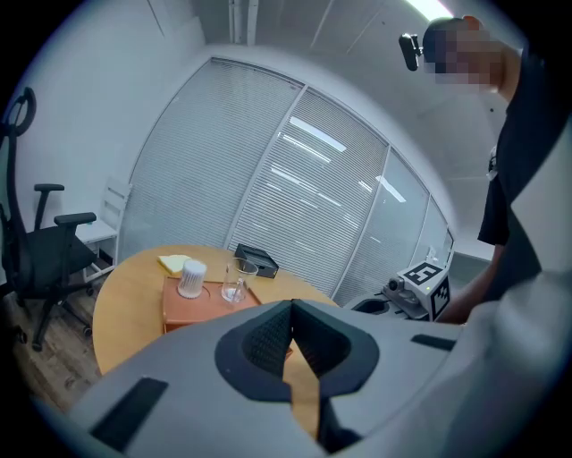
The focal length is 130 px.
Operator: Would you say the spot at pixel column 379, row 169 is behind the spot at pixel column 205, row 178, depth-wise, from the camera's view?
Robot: yep
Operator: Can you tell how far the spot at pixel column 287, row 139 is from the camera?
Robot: approximately 39.0 inches
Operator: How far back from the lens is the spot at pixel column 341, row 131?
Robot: approximately 42.2 inches
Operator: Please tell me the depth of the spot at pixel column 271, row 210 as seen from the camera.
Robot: approximately 40.7 inches
